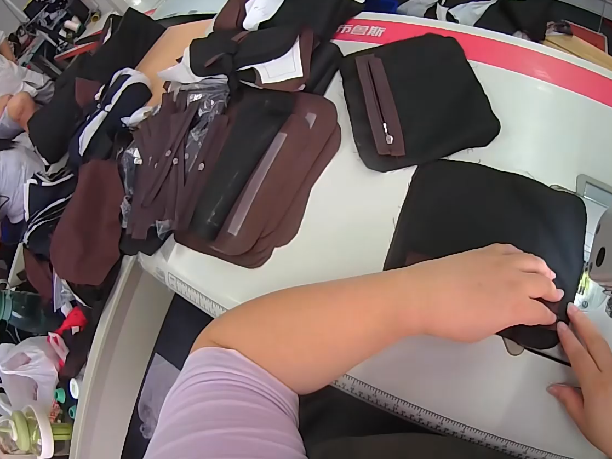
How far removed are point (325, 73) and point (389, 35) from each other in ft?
0.42

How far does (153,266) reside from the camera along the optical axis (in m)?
0.48

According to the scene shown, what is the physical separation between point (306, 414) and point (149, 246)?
0.33m

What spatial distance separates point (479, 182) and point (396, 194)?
9.5cm

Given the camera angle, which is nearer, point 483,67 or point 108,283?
point 483,67

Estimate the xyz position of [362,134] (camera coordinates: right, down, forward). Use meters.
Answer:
(0.066, -0.115, 0.394)

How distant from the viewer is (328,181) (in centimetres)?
40.1

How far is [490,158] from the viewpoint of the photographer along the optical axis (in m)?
0.33

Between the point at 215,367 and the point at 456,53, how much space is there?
478 millimetres

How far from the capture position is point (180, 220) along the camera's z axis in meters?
0.44

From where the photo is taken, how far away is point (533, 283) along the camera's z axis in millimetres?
234

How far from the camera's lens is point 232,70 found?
0.45m

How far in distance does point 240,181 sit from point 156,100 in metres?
0.35

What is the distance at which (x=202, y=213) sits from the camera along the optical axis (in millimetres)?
439

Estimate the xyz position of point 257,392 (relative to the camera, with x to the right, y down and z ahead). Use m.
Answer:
(-0.043, 0.134, 0.256)

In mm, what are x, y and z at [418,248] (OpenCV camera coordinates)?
(116, 19, 338)

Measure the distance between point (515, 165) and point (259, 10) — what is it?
44.2cm

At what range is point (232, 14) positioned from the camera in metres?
0.50

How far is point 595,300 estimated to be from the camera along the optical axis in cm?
24.7
